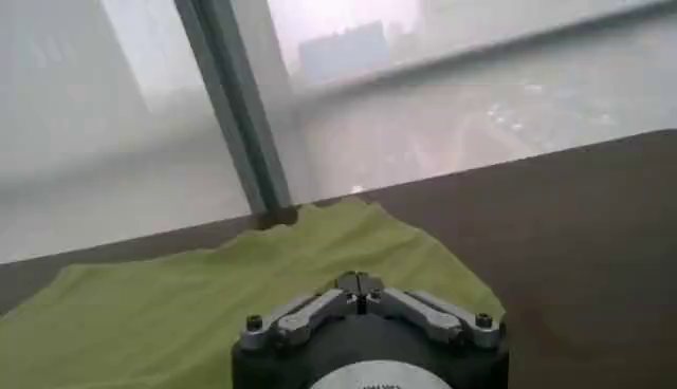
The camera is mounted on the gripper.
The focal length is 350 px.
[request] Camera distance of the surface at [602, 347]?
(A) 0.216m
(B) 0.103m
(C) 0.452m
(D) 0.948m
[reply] (A)
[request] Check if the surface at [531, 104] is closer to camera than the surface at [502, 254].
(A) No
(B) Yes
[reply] (A)
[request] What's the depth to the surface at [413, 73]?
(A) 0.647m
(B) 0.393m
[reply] (A)
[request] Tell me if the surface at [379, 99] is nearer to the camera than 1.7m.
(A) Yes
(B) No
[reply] (A)
